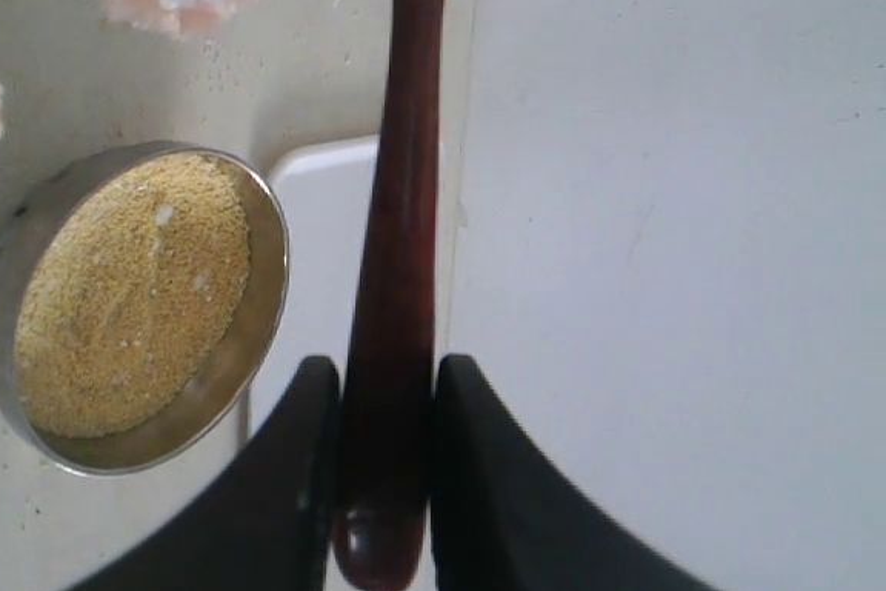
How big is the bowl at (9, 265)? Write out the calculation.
Physical span ≈ 13.2 cm
Edge pixels: (27, 441), (234, 158)
Apparent span = √((234 − 27)² + (441 − 158)²) = 351 px
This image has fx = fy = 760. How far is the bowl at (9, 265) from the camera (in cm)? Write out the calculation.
Depth = focal length × physical span / apparent span = 760 × 13.2 / 351 = 28.6 cm
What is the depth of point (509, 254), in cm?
61.6
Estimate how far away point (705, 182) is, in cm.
49.5
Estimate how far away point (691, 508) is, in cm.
56.2
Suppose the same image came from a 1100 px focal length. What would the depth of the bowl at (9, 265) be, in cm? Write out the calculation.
Depth = focal length × physical span / apparent span = 1100 × 13.2 / 351 = 41.4 cm
